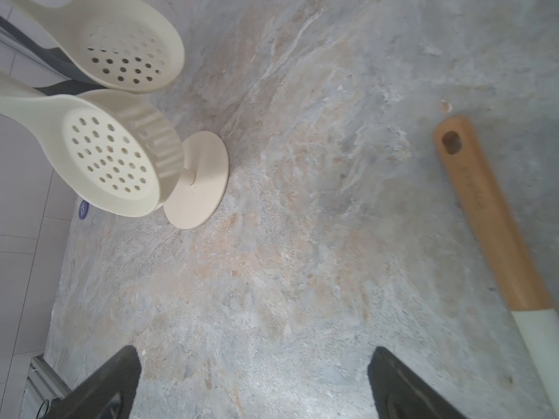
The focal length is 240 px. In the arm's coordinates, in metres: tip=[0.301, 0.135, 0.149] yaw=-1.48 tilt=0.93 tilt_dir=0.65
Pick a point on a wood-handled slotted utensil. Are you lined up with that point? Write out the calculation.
Wood-handled slotted utensil: pixel (522, 290)
Going straight down, the gripper lands at: (346, 324)
Offset right in the image: about 0.107 m
Offset up in the image: about 0.025 m
Image right, in the arm's axes = (cos(yaw), sin(yaw)) = (cos(-1.48), sin(-1.48)) = (0.091, -0.996)
Image up, in the arm's axes = (-sin(yaw), cos(yaw)) = (0.996, 0.091)
Move = offset right * image right + offset up * image up = 0.107 * (0.091, -0.996) + 0.025 * (0.996, 0.091) = (0.035, -0.104) m
Goal = tip + move = (0.301, 0.135) + (0.035, -0.104) = (0.336, 0.031) m
Distance to move = sqrt(0.035^2 + (-0.104)^2) = 0.110 m
Lined up (within 0.02 m)? 0.110 >= 0.02, so no
